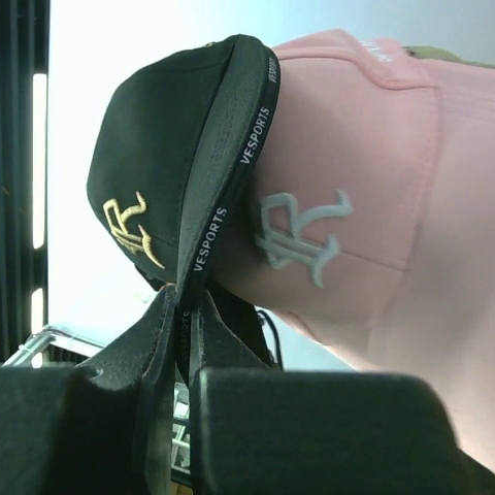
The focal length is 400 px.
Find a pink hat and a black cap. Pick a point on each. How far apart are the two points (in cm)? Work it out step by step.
Pink hat: pixel (394, 203), depth ~ 16.1 cm
Black cap: pixel (183, 133), depth ~ 18.8 cm
Offset in the image plane ~ 9.4 cm
Depth offset = 18.8 - 16.1 = 2.7 cm
Distance = sqrt(offset in the image plane**2 + depth offset**2) = sqrt(9.4**2 + 2.7**2) = 9.8 cm
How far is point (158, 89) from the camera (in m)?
0.203
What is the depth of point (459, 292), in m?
0.153
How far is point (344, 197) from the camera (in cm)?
16.6
